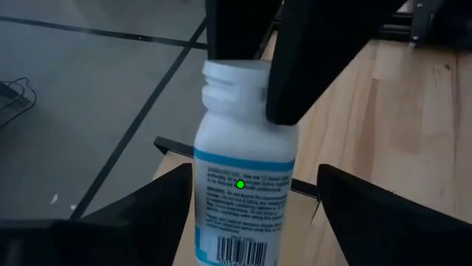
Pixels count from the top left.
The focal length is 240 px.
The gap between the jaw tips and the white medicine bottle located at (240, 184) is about 1.3 inches.
